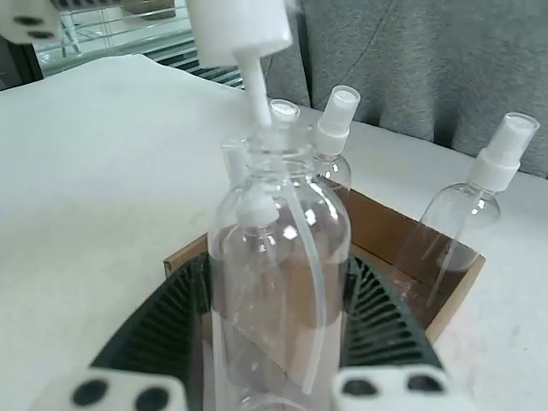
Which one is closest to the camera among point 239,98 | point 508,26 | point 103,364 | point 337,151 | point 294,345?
point 103,364

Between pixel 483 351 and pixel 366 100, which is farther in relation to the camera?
pixel 366 100

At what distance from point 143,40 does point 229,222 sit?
836 mm

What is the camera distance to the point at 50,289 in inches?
11.81

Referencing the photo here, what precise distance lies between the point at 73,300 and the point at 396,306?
272 millimetres

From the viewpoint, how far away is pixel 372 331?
9.6 cm

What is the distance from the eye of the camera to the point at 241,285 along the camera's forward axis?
0.122 m

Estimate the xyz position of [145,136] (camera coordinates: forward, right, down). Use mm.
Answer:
(498, -174, -89)

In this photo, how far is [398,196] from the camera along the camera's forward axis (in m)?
0.426

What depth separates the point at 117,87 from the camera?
610mm

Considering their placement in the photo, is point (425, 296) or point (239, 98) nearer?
point (425, 296)

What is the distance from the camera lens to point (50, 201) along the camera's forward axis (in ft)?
1.258

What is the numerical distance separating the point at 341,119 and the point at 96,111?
0.422 m

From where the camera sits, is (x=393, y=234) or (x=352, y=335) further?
(x=393, y=234)

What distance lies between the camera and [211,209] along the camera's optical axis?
39.1cm

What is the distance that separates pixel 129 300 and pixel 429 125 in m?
0.406

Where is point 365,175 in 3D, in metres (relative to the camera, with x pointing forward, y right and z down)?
(0.453, 0.098, -0.035)

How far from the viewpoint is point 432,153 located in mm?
500

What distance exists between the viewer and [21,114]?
1.712ft

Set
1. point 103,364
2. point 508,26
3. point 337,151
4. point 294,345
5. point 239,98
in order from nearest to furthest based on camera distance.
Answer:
1. point 103,364
2. point 294,345
3. point 337,151
4. point 508,26
5. point 239,98

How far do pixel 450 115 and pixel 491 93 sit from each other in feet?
0.175

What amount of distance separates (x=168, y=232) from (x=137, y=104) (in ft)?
0.959

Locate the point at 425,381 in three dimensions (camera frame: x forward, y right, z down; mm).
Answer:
(75, 28, 34)
